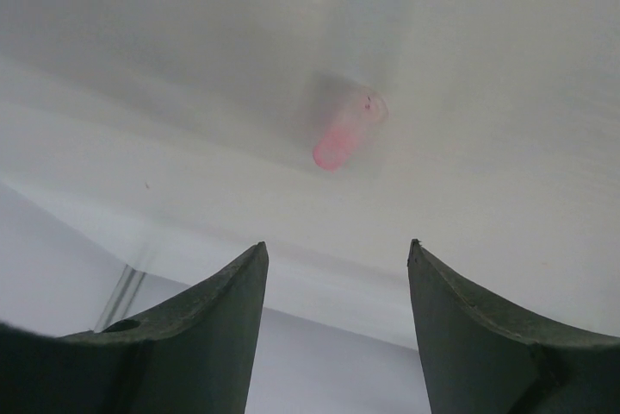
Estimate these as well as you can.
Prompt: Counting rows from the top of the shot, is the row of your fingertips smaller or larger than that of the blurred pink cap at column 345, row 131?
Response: The row number is larger for the fingertips.

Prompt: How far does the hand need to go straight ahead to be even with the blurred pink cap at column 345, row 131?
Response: 3.1 centimeters or so.

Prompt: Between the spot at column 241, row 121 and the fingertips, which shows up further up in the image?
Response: In the image, the spot at column 241, row 121 appears further up.

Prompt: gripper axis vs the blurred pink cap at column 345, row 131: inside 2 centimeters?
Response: No

